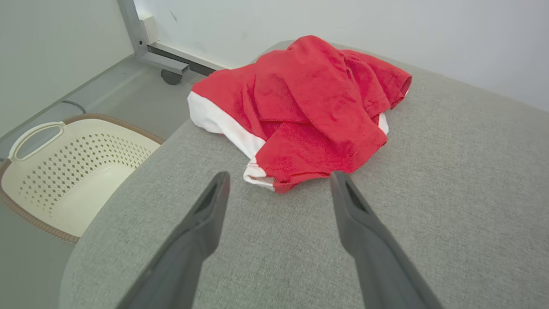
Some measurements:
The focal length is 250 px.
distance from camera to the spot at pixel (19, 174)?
approx. 43.9 cm

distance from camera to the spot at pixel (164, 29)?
approx. 79.6 cm

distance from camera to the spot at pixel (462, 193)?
approx. 20.9 cm

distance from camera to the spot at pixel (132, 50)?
approx. 83.1 cm

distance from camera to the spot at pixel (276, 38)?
approx. 67.0 cm

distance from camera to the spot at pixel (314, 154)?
approx. 20.7 cm

